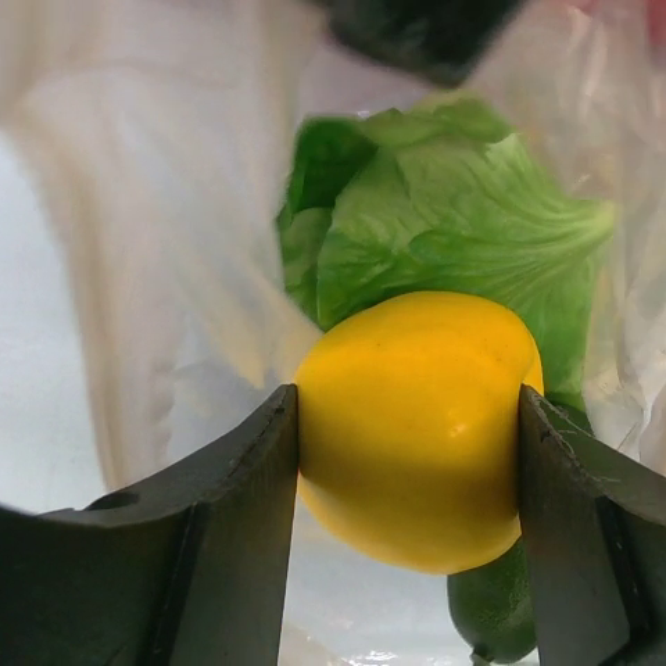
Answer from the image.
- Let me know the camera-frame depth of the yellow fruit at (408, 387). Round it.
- 13 cm.
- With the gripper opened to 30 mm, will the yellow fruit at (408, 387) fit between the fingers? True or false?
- False.
